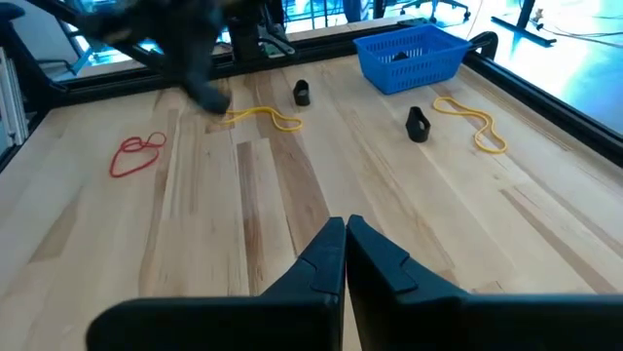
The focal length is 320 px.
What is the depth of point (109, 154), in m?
0.436
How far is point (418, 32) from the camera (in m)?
0.548
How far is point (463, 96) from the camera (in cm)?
47.4
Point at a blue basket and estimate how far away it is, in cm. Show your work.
Location: (426, 55)
Endpoints: (362, 68), (469, 46)
Span in the image = sqrt((469 - 362)^2 + (68 - 46)^2) = 109 px
Physical span ≈ 16.4 cm
Depth = focal length * physical span / span in the image = 320 * 16.4 / 109 = 48.1 cm
